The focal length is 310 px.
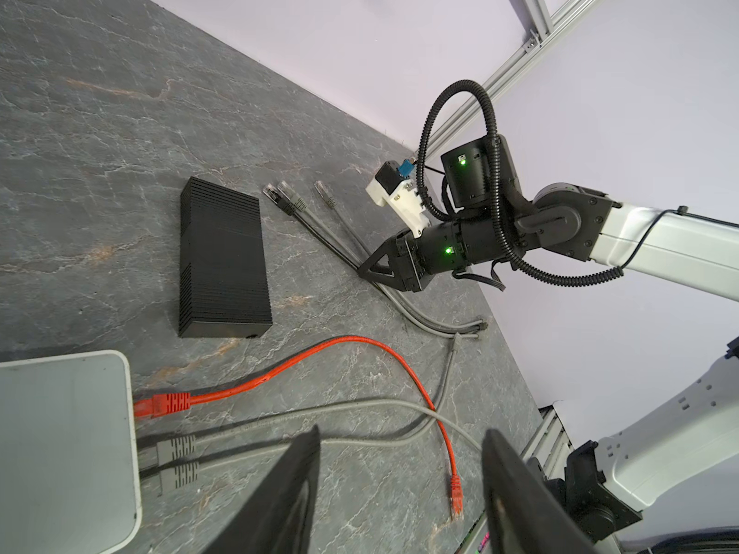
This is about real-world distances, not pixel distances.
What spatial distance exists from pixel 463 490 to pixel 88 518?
371 millimetres

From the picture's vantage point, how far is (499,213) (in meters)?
0.312

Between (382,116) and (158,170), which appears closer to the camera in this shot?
(158,170)

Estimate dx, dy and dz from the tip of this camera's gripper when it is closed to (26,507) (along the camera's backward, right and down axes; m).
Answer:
(-0.071, -0.171, 0.054)

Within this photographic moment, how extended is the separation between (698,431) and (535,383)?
45.1cm

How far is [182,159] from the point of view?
34.3 centimetres

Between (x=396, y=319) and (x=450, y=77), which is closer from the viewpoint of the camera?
(x=396, y=319)

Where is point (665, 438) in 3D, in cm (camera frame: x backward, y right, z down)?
(-31.7, 32.4, 16.6)

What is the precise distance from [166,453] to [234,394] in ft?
0.178

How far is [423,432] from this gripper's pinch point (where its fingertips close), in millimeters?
303

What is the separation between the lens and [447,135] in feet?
2.846

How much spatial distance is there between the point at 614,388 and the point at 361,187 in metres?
0.664

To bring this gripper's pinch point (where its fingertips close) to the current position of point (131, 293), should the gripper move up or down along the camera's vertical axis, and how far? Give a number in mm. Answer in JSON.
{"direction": "up", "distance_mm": 38}

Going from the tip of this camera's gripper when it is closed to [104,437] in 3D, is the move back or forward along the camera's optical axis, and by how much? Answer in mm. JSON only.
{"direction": "forward", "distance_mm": 99}

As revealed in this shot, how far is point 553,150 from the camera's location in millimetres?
702

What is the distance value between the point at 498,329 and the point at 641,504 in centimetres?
38.7

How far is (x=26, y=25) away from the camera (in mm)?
300

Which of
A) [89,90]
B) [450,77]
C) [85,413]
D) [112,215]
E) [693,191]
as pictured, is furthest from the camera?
[450,77]

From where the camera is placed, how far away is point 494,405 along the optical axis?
1.764 ft

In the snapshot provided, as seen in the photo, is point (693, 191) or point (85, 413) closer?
point (85, 413)

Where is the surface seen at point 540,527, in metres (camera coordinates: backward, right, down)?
(-0.058, 0.033, 0.045)

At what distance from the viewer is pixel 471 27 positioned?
25.21 inches

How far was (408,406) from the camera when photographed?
1.239 ft

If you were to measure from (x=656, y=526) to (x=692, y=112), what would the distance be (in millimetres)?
780

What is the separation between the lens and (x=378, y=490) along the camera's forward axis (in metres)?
0.315

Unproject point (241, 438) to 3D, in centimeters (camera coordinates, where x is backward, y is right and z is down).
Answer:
(-25.8, -10.0, 12.0)

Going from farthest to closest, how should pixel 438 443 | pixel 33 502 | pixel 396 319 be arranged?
pixel 396 319
pixel 438 443
pixel 33 502
